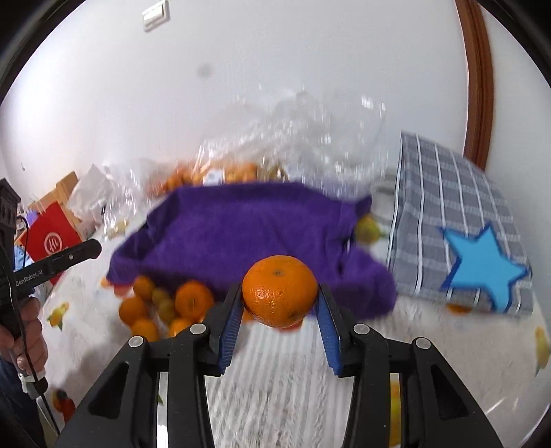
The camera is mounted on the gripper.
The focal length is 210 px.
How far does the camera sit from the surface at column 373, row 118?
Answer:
About 250 mm.
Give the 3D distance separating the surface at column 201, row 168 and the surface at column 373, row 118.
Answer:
About 382 mm.
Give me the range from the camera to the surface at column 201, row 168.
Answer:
About 461 mm.
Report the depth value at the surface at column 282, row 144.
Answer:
About 392 mm.
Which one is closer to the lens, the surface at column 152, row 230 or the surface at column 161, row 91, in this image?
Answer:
The surface at column 152, row 230.
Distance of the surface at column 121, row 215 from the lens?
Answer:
About 383 mm.
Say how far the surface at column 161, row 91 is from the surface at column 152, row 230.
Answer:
About 411 mm.
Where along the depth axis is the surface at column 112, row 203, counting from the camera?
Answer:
About 379 mm.
